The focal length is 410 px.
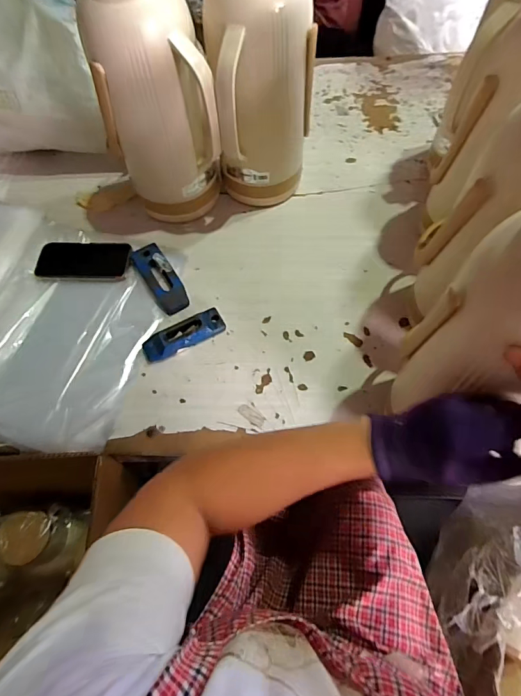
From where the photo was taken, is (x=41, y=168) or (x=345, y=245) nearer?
(x=345, y=245)

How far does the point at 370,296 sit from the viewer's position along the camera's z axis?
695 millimetres

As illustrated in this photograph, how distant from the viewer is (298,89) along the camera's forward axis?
0.615 m

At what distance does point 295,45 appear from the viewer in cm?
55.4

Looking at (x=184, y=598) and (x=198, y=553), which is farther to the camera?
(x=198, y=553)

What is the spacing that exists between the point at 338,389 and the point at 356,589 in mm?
273

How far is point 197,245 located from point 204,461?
0.482m

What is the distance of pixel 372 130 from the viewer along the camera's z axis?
0.888m

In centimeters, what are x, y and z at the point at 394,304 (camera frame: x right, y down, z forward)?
(22.6, -7.4, 68.6)

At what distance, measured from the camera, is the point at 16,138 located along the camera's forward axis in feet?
2.670

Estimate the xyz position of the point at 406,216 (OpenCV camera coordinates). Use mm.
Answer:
(278, -250, 774)

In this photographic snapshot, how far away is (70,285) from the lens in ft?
2.329

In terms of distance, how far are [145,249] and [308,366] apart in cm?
35.5

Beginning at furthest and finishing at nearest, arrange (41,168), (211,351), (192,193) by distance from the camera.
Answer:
(41,168) > (192,193) > (211,351)

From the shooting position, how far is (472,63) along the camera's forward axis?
1.942ft

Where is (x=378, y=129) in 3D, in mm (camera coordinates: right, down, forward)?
(259, -478, 890)

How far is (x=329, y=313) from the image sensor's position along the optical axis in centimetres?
68.2

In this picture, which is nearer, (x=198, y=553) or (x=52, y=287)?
(x=198, y=553)

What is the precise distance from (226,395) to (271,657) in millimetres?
363

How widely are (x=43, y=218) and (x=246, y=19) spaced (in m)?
0.501

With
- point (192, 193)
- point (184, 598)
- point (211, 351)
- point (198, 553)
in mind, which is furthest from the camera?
point (192, 193)

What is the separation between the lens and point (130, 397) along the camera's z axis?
627 mm

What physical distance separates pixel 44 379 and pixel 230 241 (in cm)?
39.8
